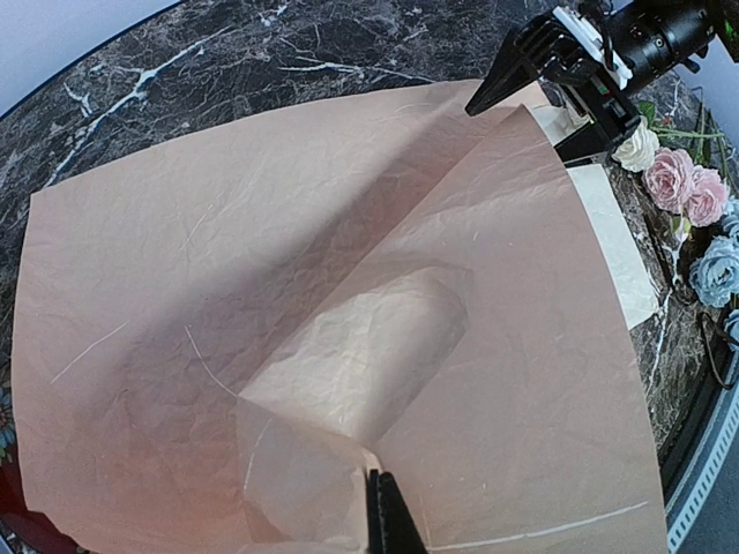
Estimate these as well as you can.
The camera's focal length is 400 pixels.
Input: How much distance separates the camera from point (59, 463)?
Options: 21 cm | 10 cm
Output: 21 cm
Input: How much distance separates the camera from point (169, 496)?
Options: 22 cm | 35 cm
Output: 22 cm
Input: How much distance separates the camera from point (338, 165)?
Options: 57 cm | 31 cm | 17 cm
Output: 31 cm
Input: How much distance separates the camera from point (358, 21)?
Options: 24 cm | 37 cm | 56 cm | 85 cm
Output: 37 cm
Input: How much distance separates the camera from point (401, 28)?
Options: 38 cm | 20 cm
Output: 38 cm
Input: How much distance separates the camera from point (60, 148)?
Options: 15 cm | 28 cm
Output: 28 cm
